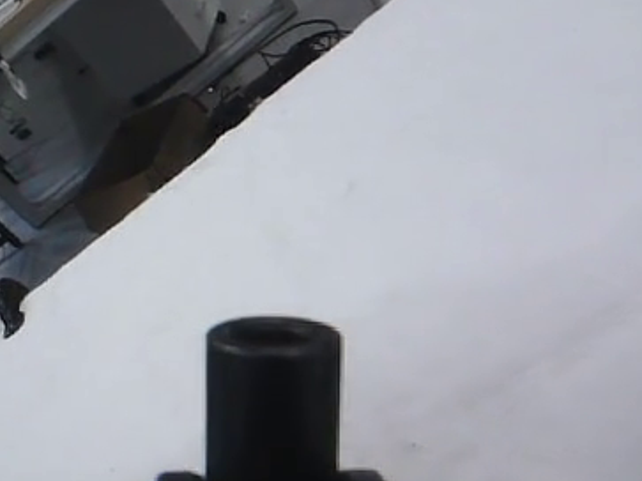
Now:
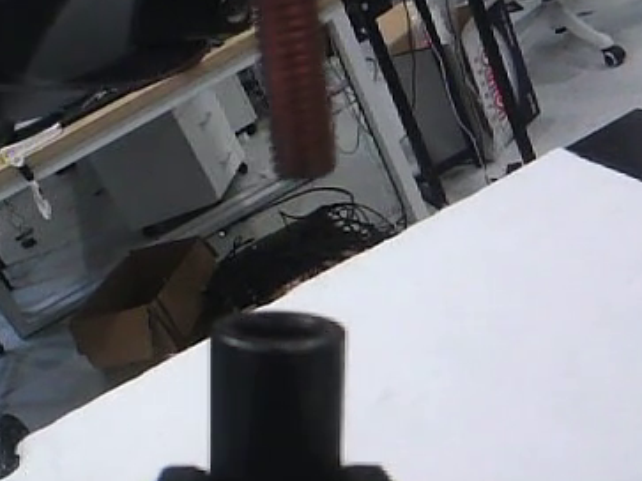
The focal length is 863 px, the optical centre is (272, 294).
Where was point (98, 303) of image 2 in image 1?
[97, 178]
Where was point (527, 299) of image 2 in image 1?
[481, 67]
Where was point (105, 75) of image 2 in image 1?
moved
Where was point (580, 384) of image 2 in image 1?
[533, 136]
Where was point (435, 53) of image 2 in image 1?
out of view
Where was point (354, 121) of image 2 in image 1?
out of view
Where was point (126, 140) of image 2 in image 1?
[96, 8]
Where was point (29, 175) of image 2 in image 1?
out of view
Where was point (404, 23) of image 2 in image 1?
out of view
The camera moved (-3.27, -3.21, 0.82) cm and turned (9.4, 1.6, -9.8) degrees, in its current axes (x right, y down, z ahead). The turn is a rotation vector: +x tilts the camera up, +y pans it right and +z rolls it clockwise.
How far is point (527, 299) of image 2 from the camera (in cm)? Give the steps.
Match in image 1: (481, 67)
Lens distortion: small
Corrected for the turn = (481, 67) rotated by (-9.4, -1.6, 9.8) degrees = (473, 249)
Parallax in x = 473 - 527 = -54 px
Pixels from centre = 473 - 272 = 201 px
Depth = (focal length * move right - pixels from centre * move ahead) / parallax = (863 * (-3.27) - 201 * 0.82) / (-54) = (-2822.01 - 164.82) / (-54) = -2986.83 / (-54) = 55.3 cm
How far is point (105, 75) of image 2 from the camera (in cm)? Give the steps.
Match in image 1: it moved, so can't triangulate
Depth ≈ 16.2 cm
